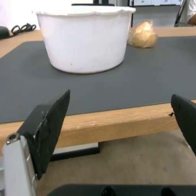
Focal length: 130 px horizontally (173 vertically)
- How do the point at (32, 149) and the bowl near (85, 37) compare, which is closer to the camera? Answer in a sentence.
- Comparing the point at (32, 149) with the bowl near (85, 37), the nearer to the camera is the point at (32, 149).
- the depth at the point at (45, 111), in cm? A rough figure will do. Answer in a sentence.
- The point at (45, 111) has a depth from the camera of 10 cm.
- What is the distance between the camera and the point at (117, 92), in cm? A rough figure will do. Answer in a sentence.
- The point at (117, 92) appears at a camera distance of 24 cm.
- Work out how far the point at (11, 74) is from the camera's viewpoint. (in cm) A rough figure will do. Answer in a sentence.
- Measured from the camera, the point at (11, 74) is 31 cm away.
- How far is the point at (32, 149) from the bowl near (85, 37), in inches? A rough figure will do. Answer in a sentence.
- The actual distance between the point at (32, 149) and the bowl near (85, 37) is close to 8 in.
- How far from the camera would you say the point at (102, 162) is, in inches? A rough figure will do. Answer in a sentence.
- The point at (102, 162) has a depth from the camera of 42 in.
